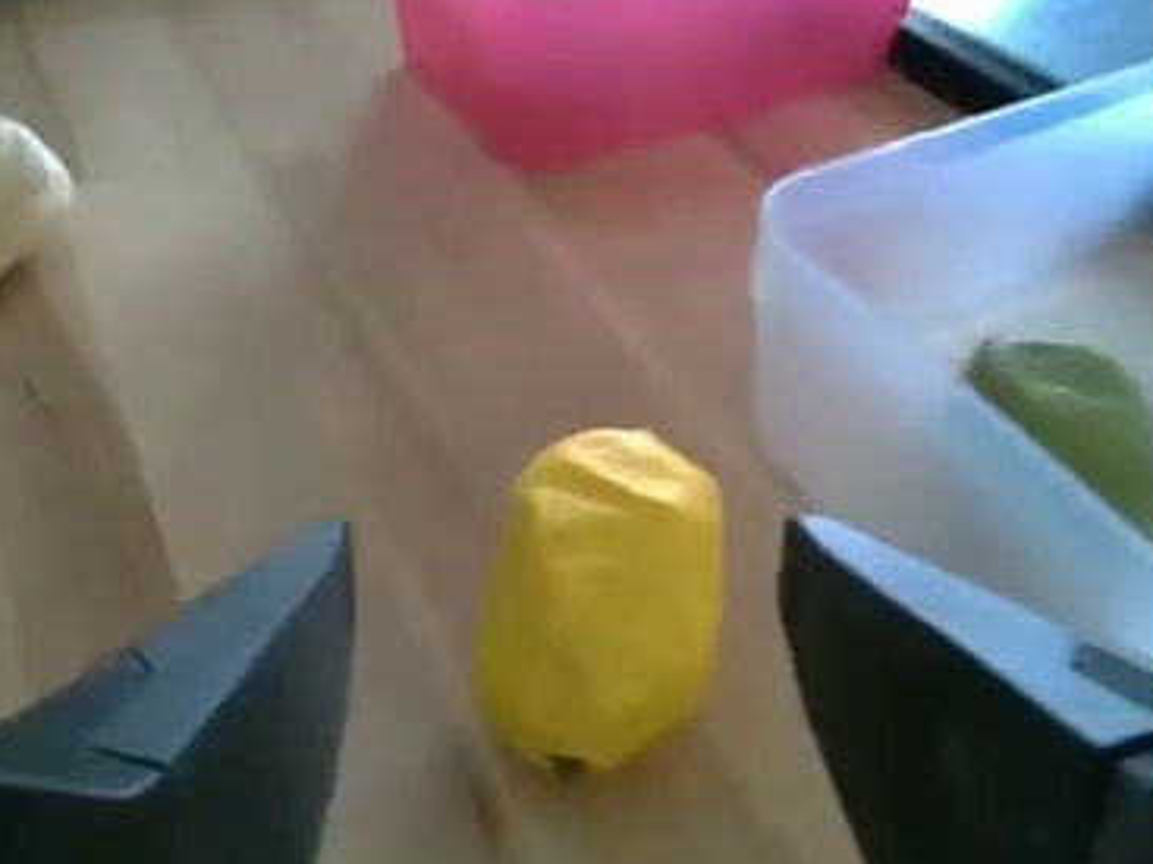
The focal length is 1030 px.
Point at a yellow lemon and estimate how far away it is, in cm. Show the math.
Location: (601, 620)
Opposite edges: (575, 771), (632, 433)
Span in the image = √((632 - 575)² + (771 - 433)²) = 343 px
Physical span ≈ 6.5 cm
Distance = focal length × physical span / span in the image = 1030 × 6.5 / 343 = 19.5 cm
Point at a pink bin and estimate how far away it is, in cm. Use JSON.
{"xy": [620, 64], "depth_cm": 33.3}
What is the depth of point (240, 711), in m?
0.068
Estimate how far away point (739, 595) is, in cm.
23.1
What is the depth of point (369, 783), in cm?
19.9
